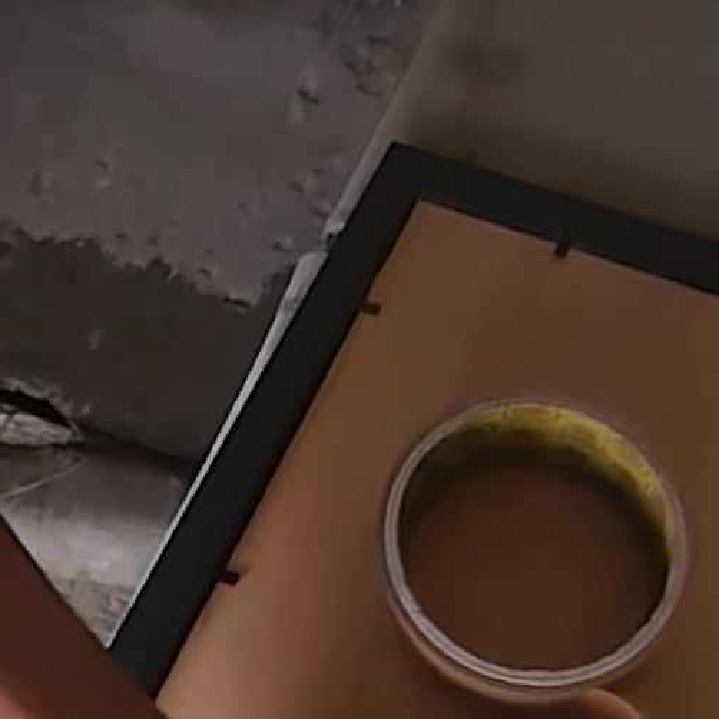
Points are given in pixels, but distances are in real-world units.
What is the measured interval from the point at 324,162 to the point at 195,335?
31.5cm

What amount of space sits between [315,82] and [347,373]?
48.35 inches

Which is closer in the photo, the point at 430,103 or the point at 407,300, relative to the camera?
the point at 407,300

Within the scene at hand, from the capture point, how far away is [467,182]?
392 millimetres

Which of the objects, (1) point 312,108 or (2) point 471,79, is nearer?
(2) point 471,79

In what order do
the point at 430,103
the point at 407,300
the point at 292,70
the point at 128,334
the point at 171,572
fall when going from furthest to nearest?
the point at 292,70 → the point at 128,334 → the point at 430,103 → the point at 407,300 → the point at 171,572

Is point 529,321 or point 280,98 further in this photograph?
point 280,98

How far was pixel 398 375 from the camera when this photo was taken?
36.9cm

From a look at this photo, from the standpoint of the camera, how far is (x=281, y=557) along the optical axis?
0.338 m

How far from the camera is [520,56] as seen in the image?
453 mm

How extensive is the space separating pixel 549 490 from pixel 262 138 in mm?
1291

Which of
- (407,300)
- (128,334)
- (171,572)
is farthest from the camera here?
(128,334)

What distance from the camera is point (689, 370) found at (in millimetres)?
359

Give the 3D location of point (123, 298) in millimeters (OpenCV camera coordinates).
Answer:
(-314, -82, 1368)

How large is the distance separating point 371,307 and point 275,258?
38.87 inches

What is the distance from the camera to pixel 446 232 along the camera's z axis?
1.275 feet

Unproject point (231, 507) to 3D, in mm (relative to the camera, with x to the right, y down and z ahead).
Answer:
(-44, 51, 353)

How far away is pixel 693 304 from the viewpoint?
1.204 ft

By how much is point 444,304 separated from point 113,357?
102.4cm

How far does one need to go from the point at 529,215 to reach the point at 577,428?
0.369 ft

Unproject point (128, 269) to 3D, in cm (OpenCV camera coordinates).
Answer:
(-31.3, -12.2, 138.8)

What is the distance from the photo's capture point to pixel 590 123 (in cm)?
43.9

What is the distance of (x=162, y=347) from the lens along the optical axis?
4.369 ft
